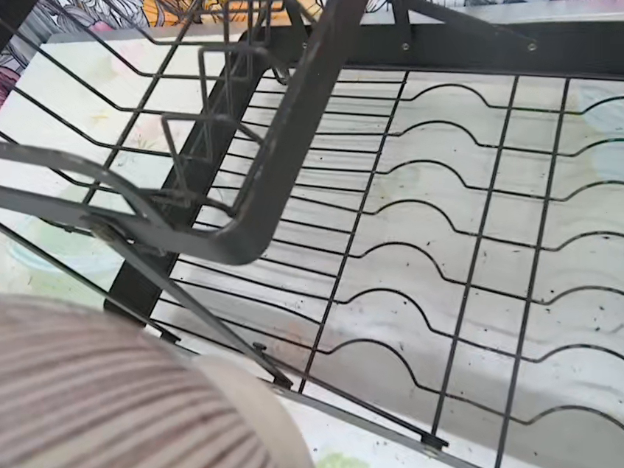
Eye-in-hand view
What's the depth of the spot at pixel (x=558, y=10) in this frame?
46.2 cm
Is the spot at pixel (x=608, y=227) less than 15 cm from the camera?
no
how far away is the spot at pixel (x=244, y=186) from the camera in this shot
13.5 cm
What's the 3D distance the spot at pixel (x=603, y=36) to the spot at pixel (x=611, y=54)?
1.7 cm
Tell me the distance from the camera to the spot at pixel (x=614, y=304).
31.9 cm
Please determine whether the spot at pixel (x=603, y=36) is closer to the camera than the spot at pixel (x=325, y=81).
no
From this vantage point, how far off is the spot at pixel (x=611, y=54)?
35.4 cm
